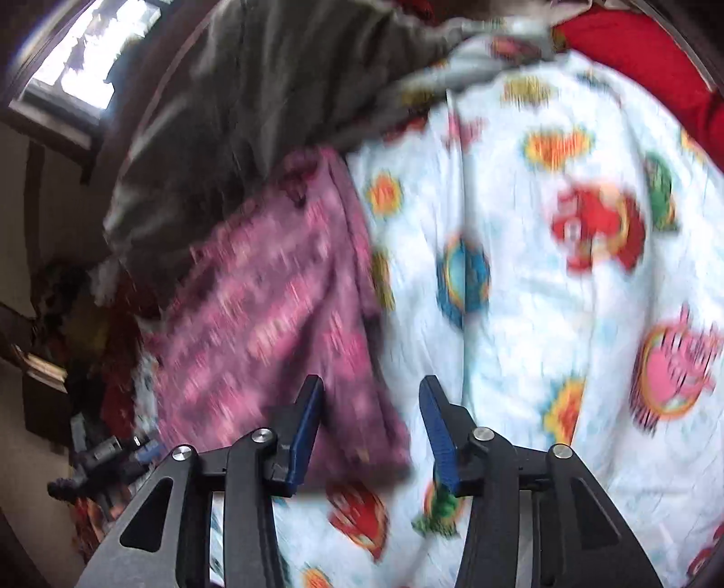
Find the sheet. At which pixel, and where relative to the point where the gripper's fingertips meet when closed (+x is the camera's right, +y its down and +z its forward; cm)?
(566, 293), offset (9.2, -4.3, -2.6)

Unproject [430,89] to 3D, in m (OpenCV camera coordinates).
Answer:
(0.058, -0.190, 0.182)

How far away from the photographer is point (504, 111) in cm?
14.8

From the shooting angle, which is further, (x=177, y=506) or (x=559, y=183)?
(x=559, y=183)

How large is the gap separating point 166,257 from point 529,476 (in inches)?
18.48

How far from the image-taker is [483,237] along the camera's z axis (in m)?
0.138

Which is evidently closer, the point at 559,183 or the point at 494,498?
the point at 494,498

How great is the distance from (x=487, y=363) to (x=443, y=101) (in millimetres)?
214

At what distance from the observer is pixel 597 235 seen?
9.5 centimetres

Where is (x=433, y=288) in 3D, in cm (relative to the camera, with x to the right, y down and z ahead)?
(3.7, -1.0, 14.3)

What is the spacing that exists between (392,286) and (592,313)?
4.29 inches

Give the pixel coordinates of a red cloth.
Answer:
(633, 49)

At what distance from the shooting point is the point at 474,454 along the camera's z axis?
65mm

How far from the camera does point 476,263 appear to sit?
13.7cm

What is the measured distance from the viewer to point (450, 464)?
6.5 centimetres

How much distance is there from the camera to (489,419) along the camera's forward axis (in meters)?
0.111

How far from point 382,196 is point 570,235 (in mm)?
132

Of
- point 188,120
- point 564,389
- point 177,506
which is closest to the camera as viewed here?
point 177,506

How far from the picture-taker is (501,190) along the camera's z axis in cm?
13.6
